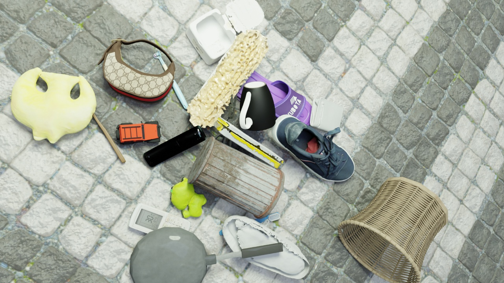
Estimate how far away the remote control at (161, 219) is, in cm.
84.6
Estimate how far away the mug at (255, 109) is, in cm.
84.2
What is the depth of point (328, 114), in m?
0.972
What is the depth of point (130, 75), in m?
0.803
